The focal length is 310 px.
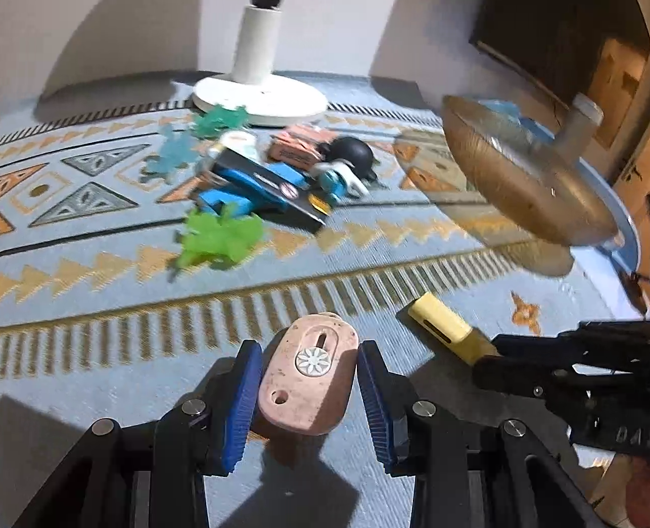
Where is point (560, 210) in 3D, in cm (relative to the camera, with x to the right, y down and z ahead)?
(19.8, -4.5, 20.3)

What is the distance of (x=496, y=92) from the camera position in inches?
21.22

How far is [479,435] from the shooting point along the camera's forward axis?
0.067 meters

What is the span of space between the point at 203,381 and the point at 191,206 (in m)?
0.114

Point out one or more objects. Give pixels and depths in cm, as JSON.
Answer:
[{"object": "lime-green soft splat toy", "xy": [220, 241], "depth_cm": 15.3}, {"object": "salmon-coloured small carton", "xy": [300, 147], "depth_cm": 22.9}, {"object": "ribbed amber translucent bowl", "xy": [528, 183], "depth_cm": 20.9}, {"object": "white flower emblem", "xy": [314, 361], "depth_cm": 11.6}, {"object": "light-blue patterned rug", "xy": [58, 387], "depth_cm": 9.0}]

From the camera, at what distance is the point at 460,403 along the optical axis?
14.0 centimetres

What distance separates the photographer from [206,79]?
30.6 cm

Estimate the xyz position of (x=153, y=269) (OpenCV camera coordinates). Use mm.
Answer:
(-90, 2, 145)

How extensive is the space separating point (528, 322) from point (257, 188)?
0.213 m

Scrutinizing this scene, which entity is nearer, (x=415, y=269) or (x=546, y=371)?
(x=546, y=371)

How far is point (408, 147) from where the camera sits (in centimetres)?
33.6

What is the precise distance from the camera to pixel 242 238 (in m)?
0.159

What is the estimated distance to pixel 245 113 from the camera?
24.4cm

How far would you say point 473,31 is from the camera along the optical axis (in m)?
0.327

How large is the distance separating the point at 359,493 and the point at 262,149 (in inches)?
9.86

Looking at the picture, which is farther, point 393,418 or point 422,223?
point 422,223

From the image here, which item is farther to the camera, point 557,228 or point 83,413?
point 557,228

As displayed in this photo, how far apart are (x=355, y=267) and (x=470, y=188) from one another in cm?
21.0
